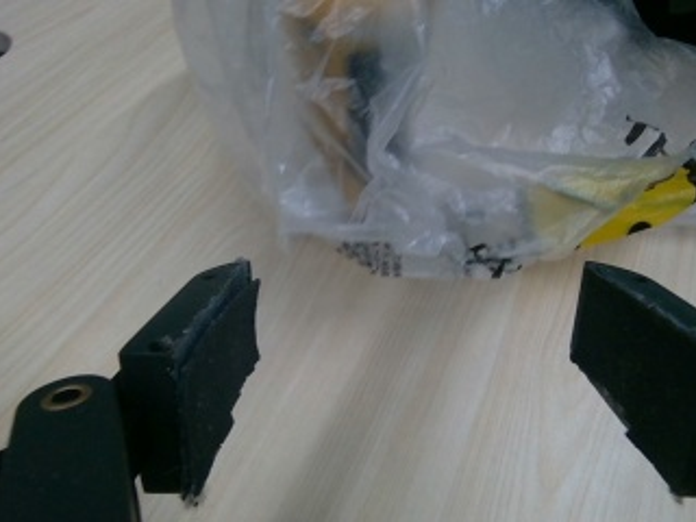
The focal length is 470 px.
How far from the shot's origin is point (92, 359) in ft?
0.732

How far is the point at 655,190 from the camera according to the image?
208mm

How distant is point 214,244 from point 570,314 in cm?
18.9

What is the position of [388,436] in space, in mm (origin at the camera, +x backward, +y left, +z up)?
(-202, -18, -75)

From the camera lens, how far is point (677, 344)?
7.1 centimetres

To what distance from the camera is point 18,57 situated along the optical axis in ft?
1.157

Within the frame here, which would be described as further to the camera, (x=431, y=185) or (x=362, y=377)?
(x=362, y=377)

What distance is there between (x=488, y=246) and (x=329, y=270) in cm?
8.7

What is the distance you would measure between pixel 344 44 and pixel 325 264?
0.113m

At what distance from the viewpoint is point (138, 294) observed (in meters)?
0.241

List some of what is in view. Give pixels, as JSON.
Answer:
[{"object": "bag", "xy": [479, 142]}]

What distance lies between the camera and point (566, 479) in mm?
191

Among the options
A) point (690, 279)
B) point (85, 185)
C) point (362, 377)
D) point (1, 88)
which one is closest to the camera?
point (362, 377)

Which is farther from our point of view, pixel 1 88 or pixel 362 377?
pixel 1 88

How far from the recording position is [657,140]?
0.234 metres

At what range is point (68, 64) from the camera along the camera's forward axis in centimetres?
34.8

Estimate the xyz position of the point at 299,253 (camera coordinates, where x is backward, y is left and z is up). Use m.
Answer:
(-0.254, 0.026, 0.004)

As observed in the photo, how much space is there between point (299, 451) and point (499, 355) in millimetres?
101
